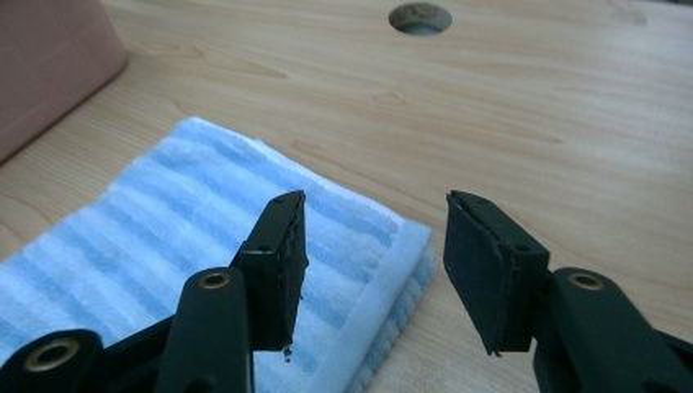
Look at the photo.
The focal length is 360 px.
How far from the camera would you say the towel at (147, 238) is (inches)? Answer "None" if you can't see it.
6.1
